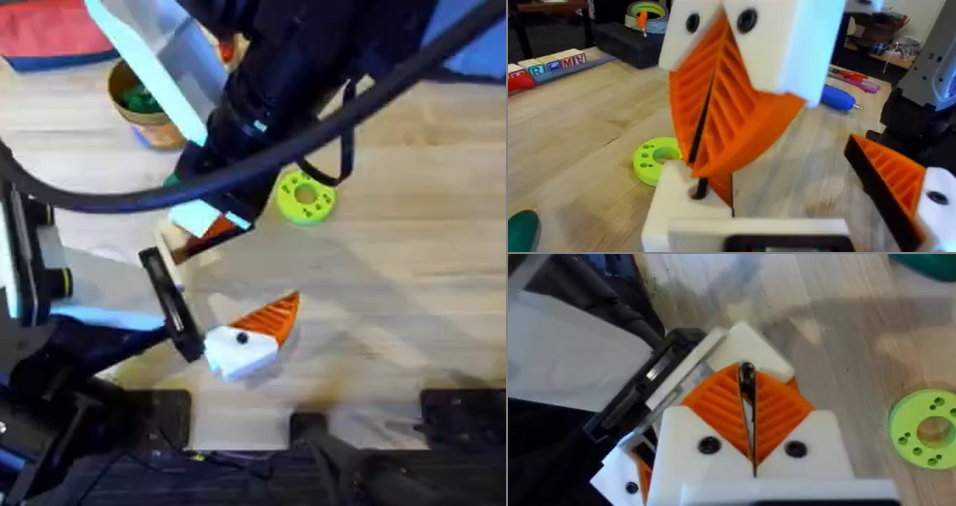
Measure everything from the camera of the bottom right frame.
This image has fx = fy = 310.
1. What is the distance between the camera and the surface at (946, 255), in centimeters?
27.8 cm
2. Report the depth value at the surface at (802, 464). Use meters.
0.124 m
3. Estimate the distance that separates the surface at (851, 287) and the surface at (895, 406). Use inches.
5.7 in
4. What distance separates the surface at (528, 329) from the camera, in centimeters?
14.7 cm
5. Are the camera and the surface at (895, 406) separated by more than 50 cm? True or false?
False
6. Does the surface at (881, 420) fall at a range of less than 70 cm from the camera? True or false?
True
